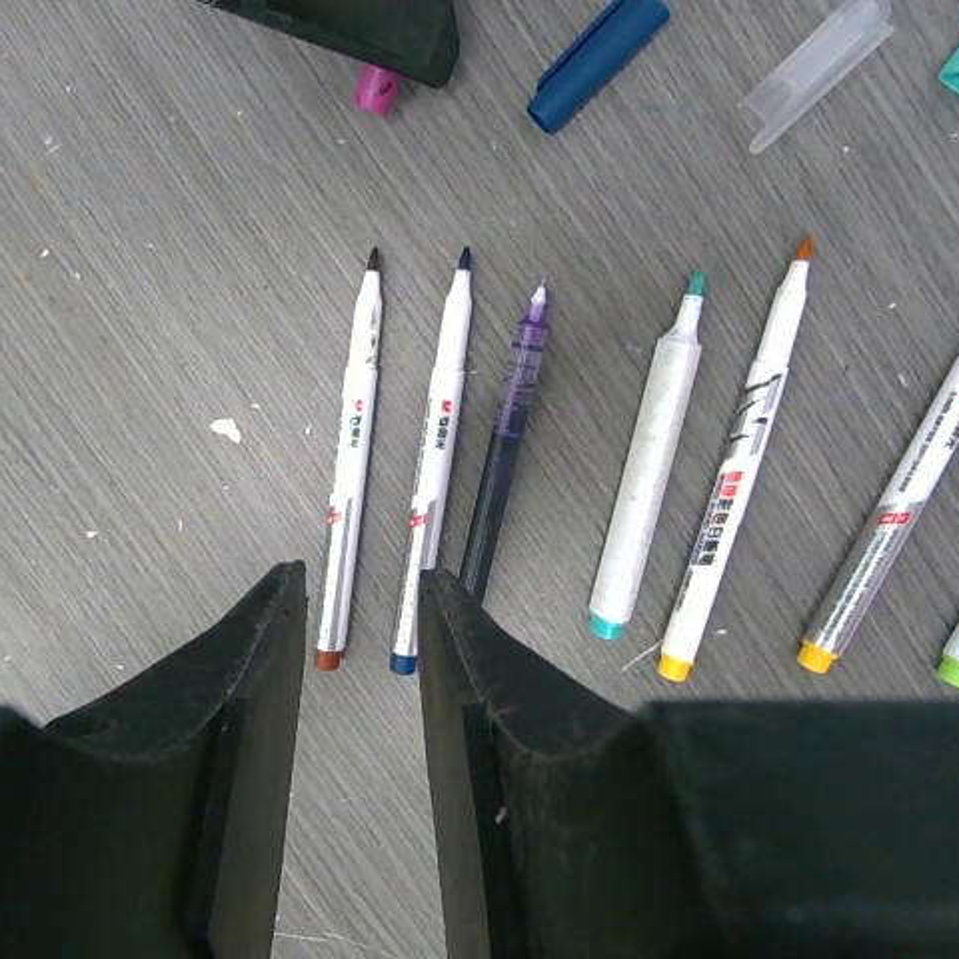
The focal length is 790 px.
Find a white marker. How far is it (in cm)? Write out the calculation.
Location: (766, 380)
Endpoints: (671, 679), (810, 244)
Size in the image = √((810 − 671)² + (679 − 244)²) = 457 px
Actual size ≈ 13.3 cm
Distance from the camera = focal length × actual size / size in the image = 790 × 13.3 / 457 = 23.0 cm
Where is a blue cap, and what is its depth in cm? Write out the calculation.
Location: (614, 50)
Endpoints: (577, 40), (612, 76)
Size in the image = √((612 − 577)² + (76 − 40)²) = 50 px
Actual size ≈ 1.4 cm
Distance from the camera = focal length × actual size / size in the image = 790 × 1.4 / 50 = 22.1 cm
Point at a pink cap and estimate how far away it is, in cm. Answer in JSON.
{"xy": [378, 84], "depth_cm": 22.3}
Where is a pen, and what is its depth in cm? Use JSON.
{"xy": [836, 620], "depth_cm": 23.3}
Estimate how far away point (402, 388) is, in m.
0.25
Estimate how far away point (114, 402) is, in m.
0.26
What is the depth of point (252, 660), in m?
0.10
